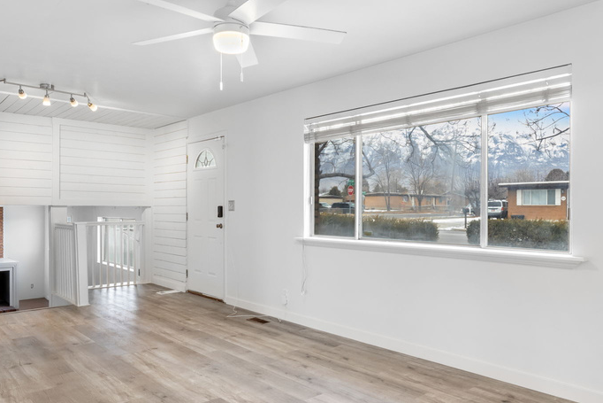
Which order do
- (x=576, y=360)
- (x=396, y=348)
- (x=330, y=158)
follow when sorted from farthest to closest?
(x=330, y=158)
(x=396, y=348)
(x=576, y=360)

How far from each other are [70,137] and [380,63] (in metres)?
4.93

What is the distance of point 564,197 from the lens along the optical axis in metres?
3.23

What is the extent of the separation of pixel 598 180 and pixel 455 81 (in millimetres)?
1266

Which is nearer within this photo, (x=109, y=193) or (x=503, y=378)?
(x=503, y=378)

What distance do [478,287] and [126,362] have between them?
2851 mm

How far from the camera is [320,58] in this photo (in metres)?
4.10

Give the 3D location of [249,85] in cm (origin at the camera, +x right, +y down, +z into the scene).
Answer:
(-56, -124, 498)

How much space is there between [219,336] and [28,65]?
316cm

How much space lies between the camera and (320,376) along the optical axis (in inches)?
135

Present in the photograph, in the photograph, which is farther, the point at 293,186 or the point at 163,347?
the point at 293,186

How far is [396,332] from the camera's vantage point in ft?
13.4

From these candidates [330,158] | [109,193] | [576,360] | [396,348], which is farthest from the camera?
[109,193]

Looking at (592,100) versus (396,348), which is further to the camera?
(396,348)

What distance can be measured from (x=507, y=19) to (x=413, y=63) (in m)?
0.87

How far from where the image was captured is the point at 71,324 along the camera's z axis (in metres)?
4.86

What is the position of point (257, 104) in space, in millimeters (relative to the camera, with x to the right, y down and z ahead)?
(-533, -1158, 5596)

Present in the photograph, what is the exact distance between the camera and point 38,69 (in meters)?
4.43

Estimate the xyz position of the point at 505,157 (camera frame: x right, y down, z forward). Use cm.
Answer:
(153, -33, 354)

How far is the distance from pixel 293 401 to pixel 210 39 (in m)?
2.72

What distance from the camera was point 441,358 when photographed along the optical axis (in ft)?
12.3

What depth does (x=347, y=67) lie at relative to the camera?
438 cm

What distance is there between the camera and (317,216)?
16.3 ft
